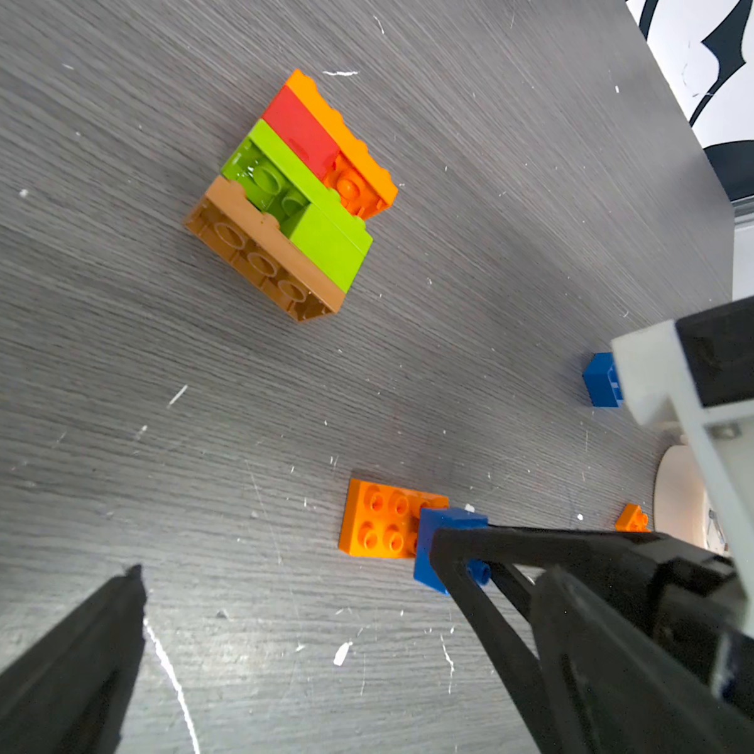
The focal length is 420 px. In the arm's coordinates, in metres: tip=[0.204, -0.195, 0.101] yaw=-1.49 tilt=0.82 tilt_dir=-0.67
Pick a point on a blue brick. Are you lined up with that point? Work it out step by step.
Blue brick: at (599, 375)
Spot straight below the gripper: (197, 520)
Gap right in the image ≈ 0.316 m
Gap up in the image ≈ 0.065 m
Image right, in the arm's axes = (cos(yaw), sin(yaw)) = (cos(-1.49), sin(-1.49)) = (0.081, -0.997)
Image up, in the arm's axes = (-sin(yaw), cos(yaw)) = (0.997, 0.081)
Move = gap right × image right + gap up × image up = 0.316 × (0.081, -0.997) + 0.065 × (0.997, 0.081) = (0.090, -0.310) m
Target = tip + move = (0.204, -0.195) + (0.090, -0.310) = (0.294, -0.505) m
Length of the move = √(0.090² + (-0.310)²) = 0.323 m
Lined up (within 0.02 m)? 0.323 ≥ 0.02, so no
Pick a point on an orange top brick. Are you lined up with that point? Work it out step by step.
Orange top brick: at (365, 184)
Spot straight below the gripper: (197, 520)
Gap right in the image ≈ 0.062 m
Gap up in the image ≈ 0.135 m
Image right, in the arm's axes = (cos(yaw), sin(yaw)) = (cos(-1.49), sin(-1.49)) = (0.081, -0.997)
Image up, in the arm's axes = (-sin(yaw), cos(yaw)) = (0.997, 0.081)
Move = gap right × image right + gap up × image up = 0.062 × (0.081, -0.997) + 0.135 × (0.997, 0.081) = (0.140, -0.051) m
Target = tip + move = (0.204, -0.195) + (0.140, -0.051) = (0.344, -0.246) m
Length of the move = √(0.140² + (-0.051)²) = 0.149 m
Lined up (within 0.02 m)? 0.149 ≥ 0.02, so no
